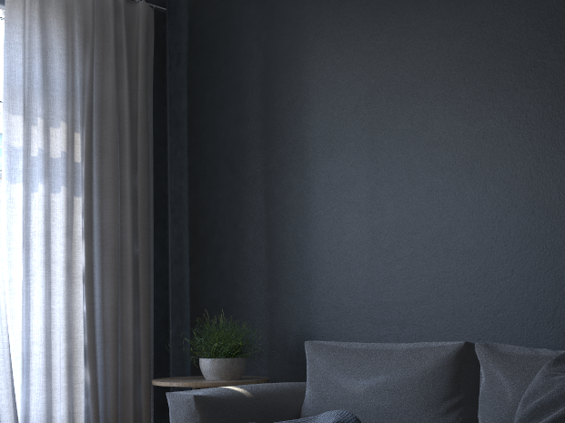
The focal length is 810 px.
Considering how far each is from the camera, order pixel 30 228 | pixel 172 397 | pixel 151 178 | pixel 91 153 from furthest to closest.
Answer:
pixel 151 178
pixel 91 153
pixel 30 228
pixel 172 397

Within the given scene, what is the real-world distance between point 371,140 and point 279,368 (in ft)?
4.20

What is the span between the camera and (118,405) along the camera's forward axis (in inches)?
171

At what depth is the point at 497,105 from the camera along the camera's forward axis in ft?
11.4

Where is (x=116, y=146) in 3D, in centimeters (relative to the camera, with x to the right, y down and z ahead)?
(-93, -36, 452)

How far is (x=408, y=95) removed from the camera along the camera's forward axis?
3.79m

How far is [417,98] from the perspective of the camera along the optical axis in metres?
3.75

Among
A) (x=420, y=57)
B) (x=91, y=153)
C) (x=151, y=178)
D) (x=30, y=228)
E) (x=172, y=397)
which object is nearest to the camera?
(x=172, y=397)

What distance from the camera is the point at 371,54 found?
3969 mm

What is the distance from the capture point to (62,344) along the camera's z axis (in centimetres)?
417

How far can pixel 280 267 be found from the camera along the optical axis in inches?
168

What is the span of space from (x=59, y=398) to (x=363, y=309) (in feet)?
5.36

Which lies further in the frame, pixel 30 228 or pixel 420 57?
pixel 30 228

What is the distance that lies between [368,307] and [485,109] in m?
1.05

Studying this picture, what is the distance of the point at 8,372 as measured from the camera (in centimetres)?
389

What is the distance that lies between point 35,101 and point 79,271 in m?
0.91

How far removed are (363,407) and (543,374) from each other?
862 millimetres

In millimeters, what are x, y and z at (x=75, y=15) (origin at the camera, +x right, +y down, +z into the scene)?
(-1124, -1065, 4441)

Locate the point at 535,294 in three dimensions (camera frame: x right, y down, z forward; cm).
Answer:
(101, 33, 325)

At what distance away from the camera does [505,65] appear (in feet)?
11.3

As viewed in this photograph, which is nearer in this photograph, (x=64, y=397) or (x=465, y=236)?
(x=465, y=236)

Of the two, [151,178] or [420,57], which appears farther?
[151,178]

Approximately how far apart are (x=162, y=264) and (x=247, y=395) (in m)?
1.61
